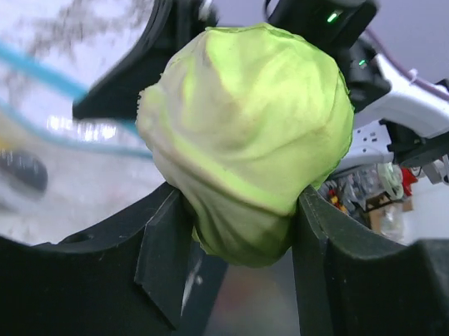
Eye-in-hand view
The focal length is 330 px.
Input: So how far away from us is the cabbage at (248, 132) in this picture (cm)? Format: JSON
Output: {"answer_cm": 10.0}
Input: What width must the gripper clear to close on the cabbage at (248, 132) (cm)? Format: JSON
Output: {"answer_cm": 6.9}
